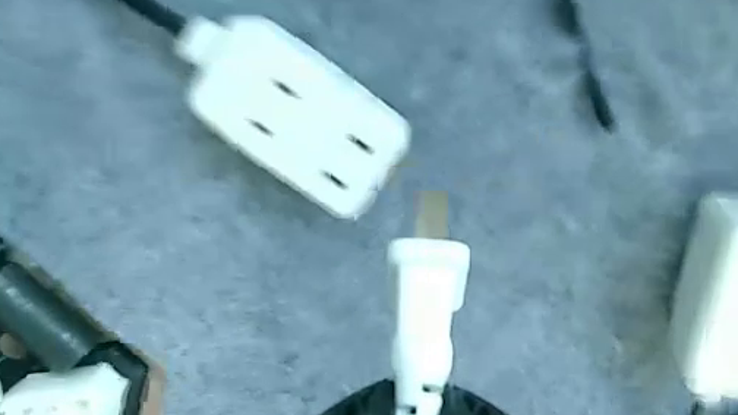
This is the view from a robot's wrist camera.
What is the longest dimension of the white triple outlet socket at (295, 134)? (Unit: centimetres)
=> 6.2
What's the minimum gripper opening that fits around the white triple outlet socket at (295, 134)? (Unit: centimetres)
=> 3.2
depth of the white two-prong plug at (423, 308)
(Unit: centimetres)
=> 13.0
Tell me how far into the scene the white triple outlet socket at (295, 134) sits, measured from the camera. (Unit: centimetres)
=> 16.6
